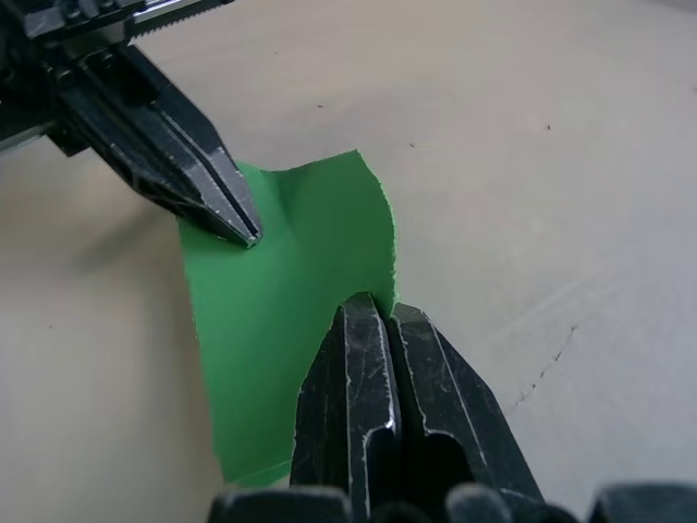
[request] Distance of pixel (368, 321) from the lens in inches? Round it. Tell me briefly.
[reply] Close to 3 in.
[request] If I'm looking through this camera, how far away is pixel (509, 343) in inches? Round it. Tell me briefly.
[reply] Close to 5 in.
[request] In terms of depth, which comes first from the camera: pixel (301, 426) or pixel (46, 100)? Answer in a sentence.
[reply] It's pixel (301, 426).
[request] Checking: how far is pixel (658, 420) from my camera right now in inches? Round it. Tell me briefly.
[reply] About 4 in from the camera.
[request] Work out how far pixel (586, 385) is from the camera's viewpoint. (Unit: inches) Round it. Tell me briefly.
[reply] Depth: 4 in.
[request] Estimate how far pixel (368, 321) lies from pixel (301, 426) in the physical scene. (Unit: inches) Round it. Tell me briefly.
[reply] Roughly 1 in in a straight line.
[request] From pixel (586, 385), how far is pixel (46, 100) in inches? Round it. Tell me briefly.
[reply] Just about 7 in.
